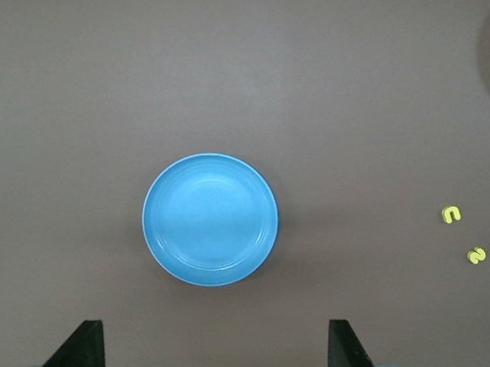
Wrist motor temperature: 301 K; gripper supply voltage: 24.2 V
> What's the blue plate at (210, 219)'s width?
My estimate is 0.200 meters.
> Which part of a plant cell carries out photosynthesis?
The chloroplast
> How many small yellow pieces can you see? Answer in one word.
Two
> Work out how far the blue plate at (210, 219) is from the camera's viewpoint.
Roughly 0.577 meters.
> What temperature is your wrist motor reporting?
My wrist motor is reporting 301 K.
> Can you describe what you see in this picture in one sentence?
A round blue plate sits on a plain grey surface, with small yellow curved pieces off to the right and dark gripper fingers at the bottom edge.
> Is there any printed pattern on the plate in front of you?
No, the plate is a plain, solid colour with no printed pattern.
